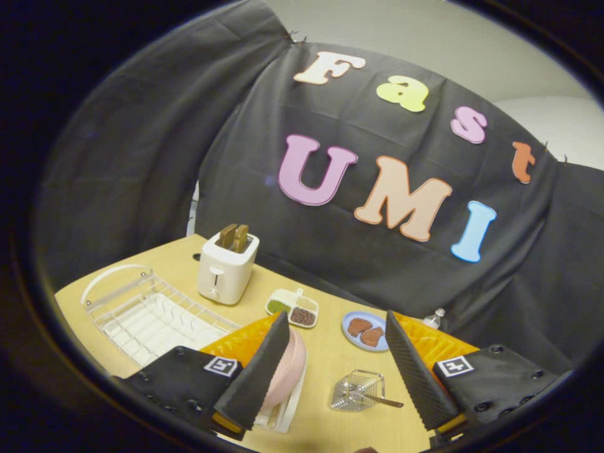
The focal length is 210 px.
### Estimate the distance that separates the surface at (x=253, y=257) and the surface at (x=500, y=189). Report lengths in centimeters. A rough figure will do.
About 107 cm apart.

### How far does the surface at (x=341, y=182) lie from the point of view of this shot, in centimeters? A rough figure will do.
Around 79 cm.

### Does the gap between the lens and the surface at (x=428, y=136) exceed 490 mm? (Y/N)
Y.

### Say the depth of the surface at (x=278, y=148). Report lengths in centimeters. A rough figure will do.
That's 83 cm.

